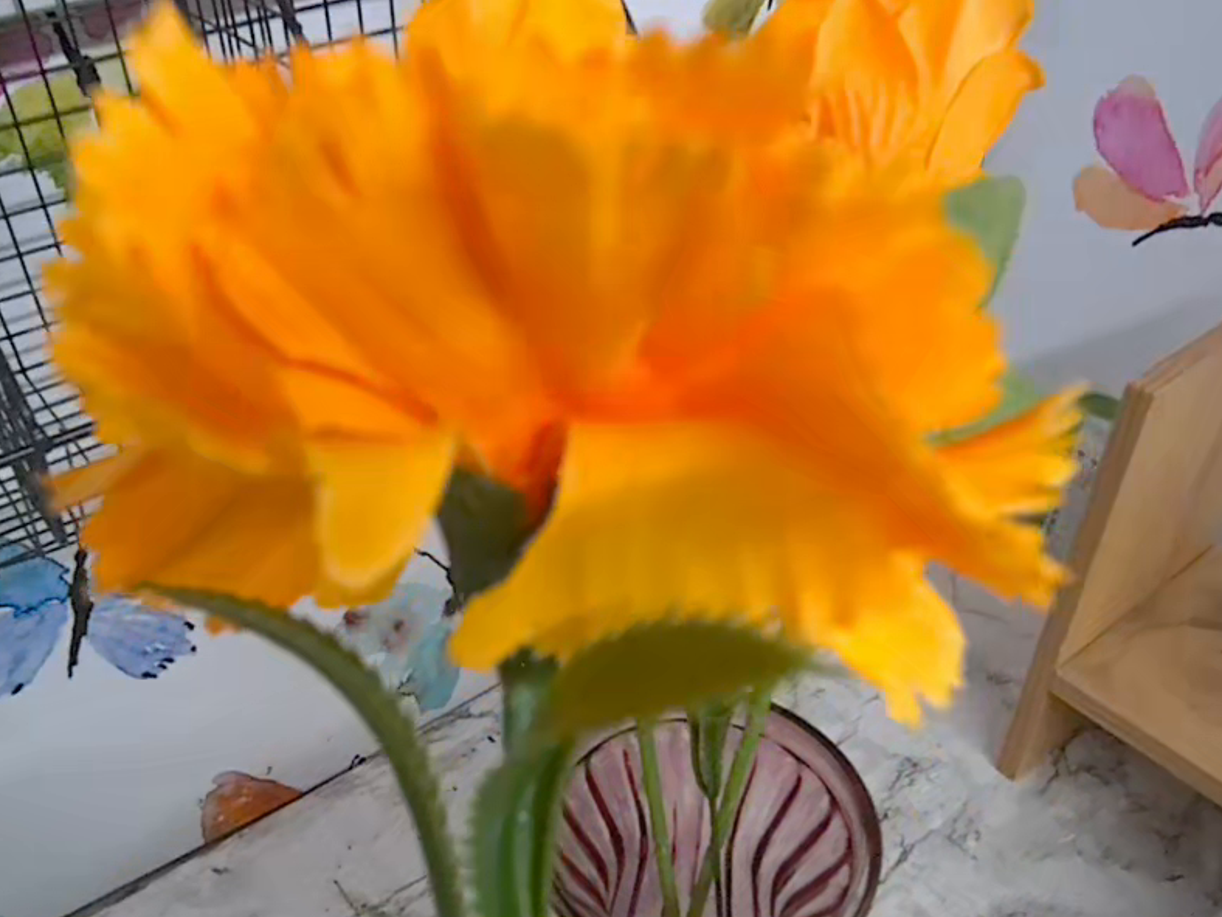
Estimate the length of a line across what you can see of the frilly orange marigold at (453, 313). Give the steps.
Actual span ≈ 6.3 cm
Opposite edges: (48, 289), (1001, 346)
Span in the image = √((1001 − 48)² + (346 − 289)²) = 955 px
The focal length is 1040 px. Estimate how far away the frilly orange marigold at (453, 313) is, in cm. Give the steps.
Distance from the camera = focal length × actual span ÷ span in the image = 1040 × 6.3 ÷ 955 = 6.9 cm
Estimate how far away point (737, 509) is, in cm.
6.4
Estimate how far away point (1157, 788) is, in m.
0.559
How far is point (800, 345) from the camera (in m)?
0.065
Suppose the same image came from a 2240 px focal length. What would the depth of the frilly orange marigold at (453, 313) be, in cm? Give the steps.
Distance from the camera = focal length × actual span ÷ span in the image = 2240 × 6.3 ÷ 955 = 14.8 cm
